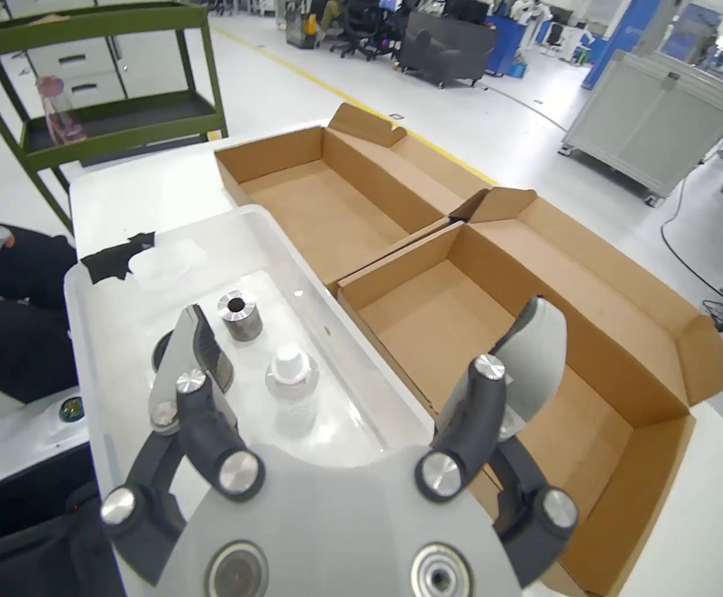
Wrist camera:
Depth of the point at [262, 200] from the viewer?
45.7 centimetres

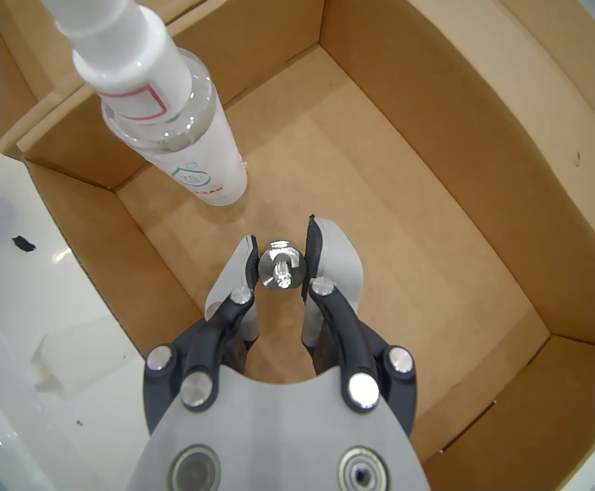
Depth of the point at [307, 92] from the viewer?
17.2 centimetres

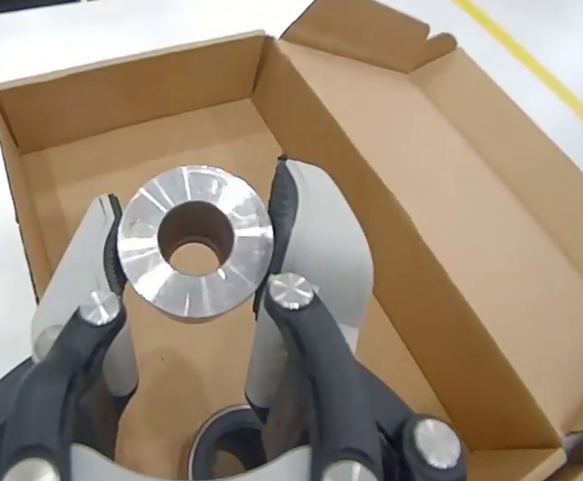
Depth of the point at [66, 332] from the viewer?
7.9 centimetres

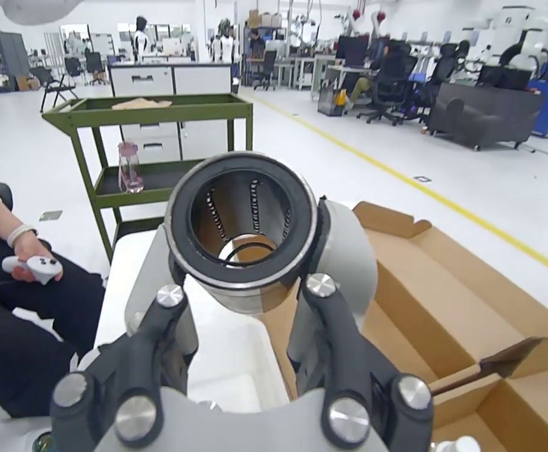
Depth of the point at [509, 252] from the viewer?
153.4 centimetres

